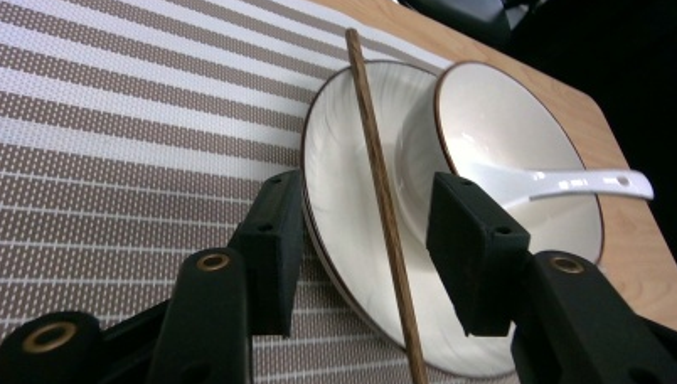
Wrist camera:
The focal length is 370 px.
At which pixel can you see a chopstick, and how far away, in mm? (381, 191), 168 mm
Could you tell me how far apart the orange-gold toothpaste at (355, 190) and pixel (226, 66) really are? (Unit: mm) not in the image
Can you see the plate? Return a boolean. true
